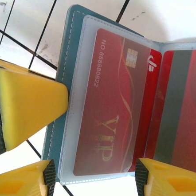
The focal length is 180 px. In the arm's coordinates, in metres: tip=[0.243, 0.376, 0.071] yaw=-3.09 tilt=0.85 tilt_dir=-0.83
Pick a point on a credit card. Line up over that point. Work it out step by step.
Credit card: pixel (113, 102)
Where the gripper would land: (114, 162)
Gap right in the picture ≈ 0.005 m
Gap up in the picture ≈ 0.037 m
Picture right, in the arm's axes = (cos(yaw), sin(yaw)) = (cos(-3.09), sin(-3.09)) = (-0.999, -0.052)
Picture up, in the arm's axes = (-sin(yaw), cos(yaw)) = (0.052, -0.999)
Move = gap right × picture right + gap up × picture up = 0.005 × (-0.999, -0.052) + 0.037 × (0.052, -0.999) = (-0.003, -0.037) m
Target = tip + move = (0.243, 0.376) + (-0.003, -0.037) = (0.240, 0.339) m
Distance to move = √((-0.003)² + (-0.037)²) = 0.037 m
Lined up to begin with (within 0.02 m)? 0.037 ≥ 0.02, so no
